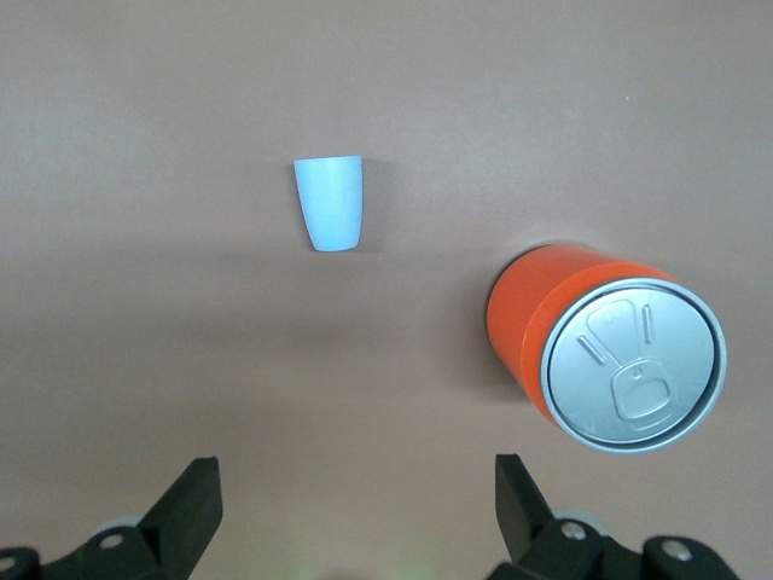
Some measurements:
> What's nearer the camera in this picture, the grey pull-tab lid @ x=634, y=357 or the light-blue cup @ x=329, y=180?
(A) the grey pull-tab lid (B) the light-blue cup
A
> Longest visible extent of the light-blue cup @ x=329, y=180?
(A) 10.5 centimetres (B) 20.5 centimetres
A
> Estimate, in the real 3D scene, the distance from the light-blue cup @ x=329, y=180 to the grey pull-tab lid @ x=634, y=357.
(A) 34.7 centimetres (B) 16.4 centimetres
A
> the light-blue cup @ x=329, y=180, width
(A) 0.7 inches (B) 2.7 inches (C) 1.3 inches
B
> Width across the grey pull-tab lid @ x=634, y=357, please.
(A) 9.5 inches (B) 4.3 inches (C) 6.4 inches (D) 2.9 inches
C
